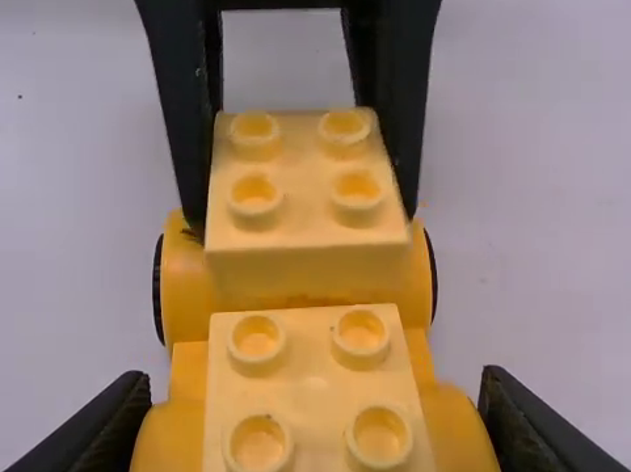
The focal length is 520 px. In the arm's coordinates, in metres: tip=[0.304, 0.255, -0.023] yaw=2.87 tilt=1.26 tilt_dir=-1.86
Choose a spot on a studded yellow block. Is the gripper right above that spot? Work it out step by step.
Studded yellow block: at (316, 403)
Where the gripper would land: (313, 401)
Gap right in the picture ≈ 0.000 m
Gap up in the picture ≈ -0.010 m
Picture right, in the arm's axes = (cos(yaw), sin(yaw)) = (cos(2.87), sin(2.87)) = (-0.963, 0.268)
Picture up, in the arm's axes = (-sin(yaw), cos(yaw)) = (-0.268, -0.963)
Move = gap right × picture right + gap up × picture up = 0.000 × (-0.963, 0.268) + (-0.010) × (-0.268, -0.963) = (0.003, 0.010) m
New position = tip + move = (0.304, 0.255) + (0.003, 0.010) = (0.307, 0.265) m
Distance to move = √(0.003² + 0.010²) = 0.010 m
Lined up (within 0.02 m)? 0.010 < 0.02, so yes
